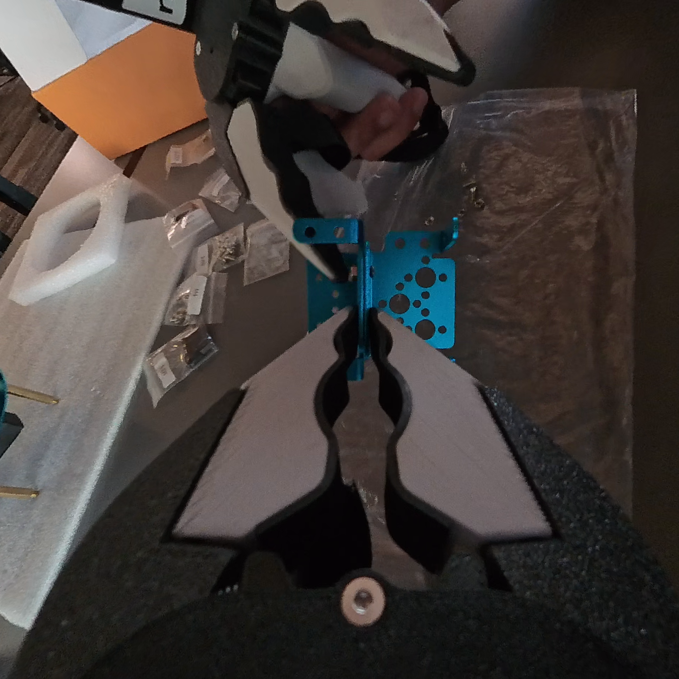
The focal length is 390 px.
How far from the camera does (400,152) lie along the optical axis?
0.26 meters

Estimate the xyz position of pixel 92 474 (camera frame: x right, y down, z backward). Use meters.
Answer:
(-0.164, 0.091, -0.278)

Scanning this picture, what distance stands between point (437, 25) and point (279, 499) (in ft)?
0.41

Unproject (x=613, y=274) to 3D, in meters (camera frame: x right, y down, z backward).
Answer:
(0.136, -0.032, -0.182)

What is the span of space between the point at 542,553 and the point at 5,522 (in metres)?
0.37

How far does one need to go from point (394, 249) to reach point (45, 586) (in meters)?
0.29

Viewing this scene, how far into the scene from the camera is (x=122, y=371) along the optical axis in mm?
308

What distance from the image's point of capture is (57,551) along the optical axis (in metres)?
0.26

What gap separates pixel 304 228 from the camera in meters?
0.14

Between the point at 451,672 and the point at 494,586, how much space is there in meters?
0.02

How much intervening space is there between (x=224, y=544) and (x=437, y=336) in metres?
0.12

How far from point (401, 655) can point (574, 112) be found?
29.2 cm

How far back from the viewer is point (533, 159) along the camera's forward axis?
231 millimetres

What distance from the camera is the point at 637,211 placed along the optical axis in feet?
0.62

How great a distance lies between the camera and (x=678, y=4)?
9.12 inches

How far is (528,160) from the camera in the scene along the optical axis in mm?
232

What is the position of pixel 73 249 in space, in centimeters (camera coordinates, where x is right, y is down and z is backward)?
(-26.9, -9.2, -42.9)

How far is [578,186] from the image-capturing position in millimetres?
210
